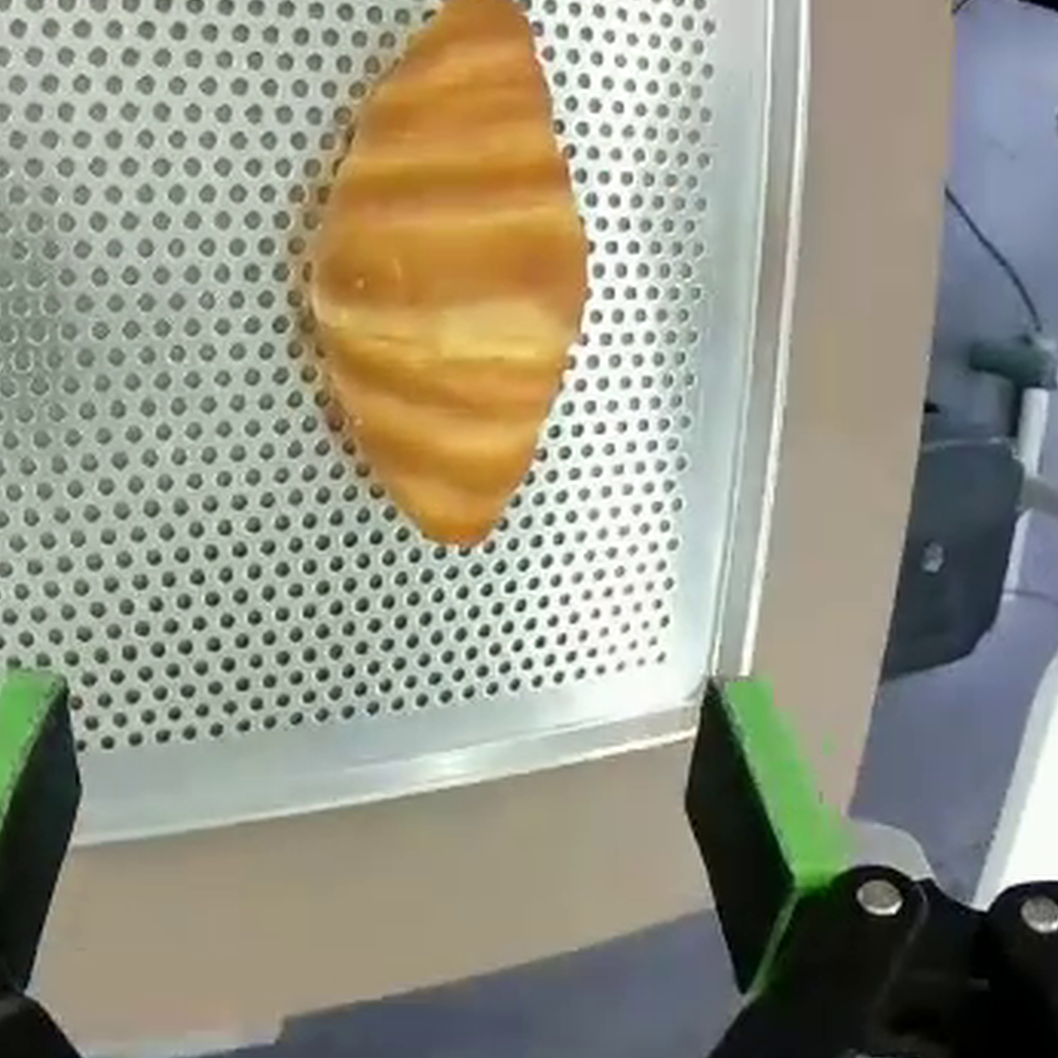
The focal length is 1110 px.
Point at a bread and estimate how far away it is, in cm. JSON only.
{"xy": [447, 279], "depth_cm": 26.0}
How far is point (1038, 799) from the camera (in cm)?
48.7
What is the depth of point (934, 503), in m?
1.048
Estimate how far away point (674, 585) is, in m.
0.362
